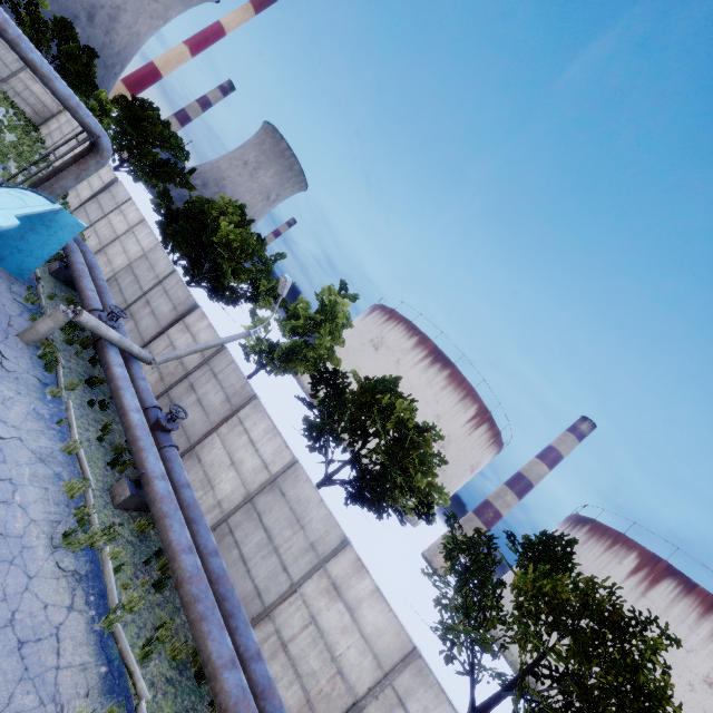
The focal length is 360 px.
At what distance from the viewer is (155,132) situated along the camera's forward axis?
28688 mm

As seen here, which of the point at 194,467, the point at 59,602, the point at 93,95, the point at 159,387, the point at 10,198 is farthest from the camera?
the point at 93,95

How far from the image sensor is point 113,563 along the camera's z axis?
772 cm

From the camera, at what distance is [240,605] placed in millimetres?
8180

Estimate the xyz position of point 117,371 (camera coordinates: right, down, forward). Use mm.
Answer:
(-7389, 465, 11023)

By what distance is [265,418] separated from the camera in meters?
12.3

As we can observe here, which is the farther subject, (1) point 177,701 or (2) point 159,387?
(2) point 159,387

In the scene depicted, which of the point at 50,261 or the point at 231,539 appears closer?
the point at 231,539

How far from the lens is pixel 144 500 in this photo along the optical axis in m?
9.31

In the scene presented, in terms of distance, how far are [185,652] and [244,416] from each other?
6.61 metres

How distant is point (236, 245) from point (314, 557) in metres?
17.4

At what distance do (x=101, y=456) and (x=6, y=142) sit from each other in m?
23.4

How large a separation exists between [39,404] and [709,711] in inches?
3155

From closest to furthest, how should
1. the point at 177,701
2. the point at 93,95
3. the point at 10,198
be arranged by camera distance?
the point at 177,701, the point at 10,198, the point at 93,95

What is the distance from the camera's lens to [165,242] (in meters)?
24.3

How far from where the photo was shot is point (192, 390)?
13742 millimetres

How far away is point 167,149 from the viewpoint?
32.1 m

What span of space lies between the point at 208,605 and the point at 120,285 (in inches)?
637

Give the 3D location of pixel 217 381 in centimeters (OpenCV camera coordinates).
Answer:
(-530, 96, 1363)

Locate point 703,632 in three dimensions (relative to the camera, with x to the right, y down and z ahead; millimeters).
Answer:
(49645, 39445, 51000)

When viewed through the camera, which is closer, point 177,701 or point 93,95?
point 177,701

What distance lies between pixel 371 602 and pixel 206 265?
66.9 feet

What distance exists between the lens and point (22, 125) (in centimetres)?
2545
